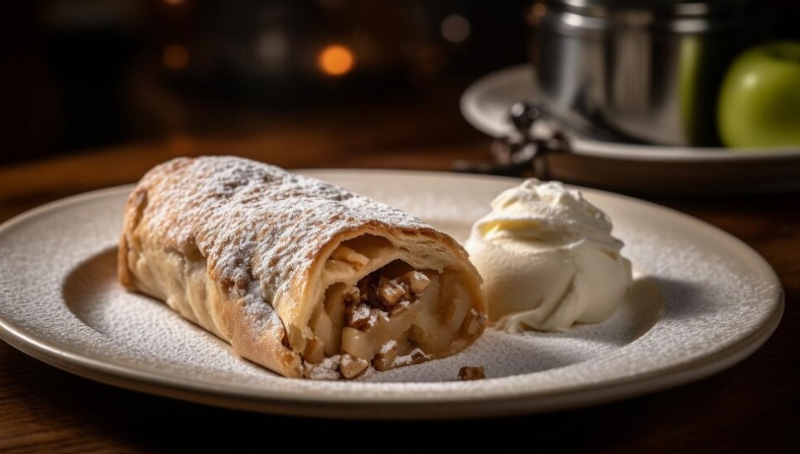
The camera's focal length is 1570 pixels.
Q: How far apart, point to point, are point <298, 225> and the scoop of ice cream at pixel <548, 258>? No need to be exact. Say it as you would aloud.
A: Nine centimetres
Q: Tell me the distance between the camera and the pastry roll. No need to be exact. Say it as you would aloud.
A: Forty-nine centimetres
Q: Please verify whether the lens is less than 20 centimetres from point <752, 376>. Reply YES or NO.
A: NO
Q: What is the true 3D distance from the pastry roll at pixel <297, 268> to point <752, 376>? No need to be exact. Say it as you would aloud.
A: Fifteen centimetres
